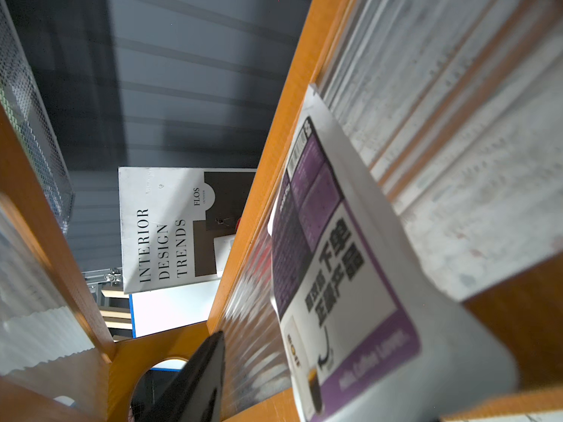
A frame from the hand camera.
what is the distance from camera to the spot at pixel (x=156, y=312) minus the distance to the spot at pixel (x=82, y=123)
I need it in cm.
12.0 cm
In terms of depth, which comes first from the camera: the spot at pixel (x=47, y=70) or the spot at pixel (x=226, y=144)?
The spot at pixel (x=47, y=70)
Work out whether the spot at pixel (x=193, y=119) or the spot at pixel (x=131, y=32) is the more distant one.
The spot at pixel (x=193, y=119)
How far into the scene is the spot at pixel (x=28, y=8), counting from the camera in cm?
27.4 cm
